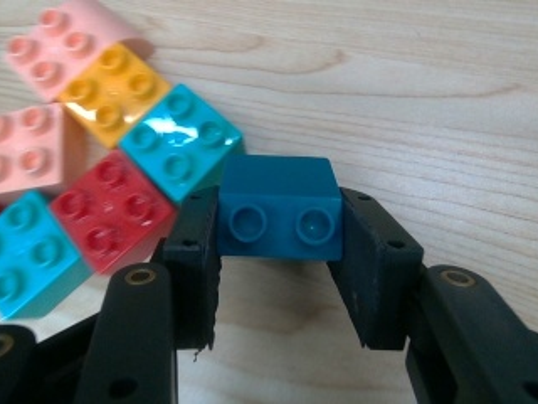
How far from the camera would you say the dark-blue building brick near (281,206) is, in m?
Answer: 0.092 m
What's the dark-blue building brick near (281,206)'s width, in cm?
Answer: 3.0 cm
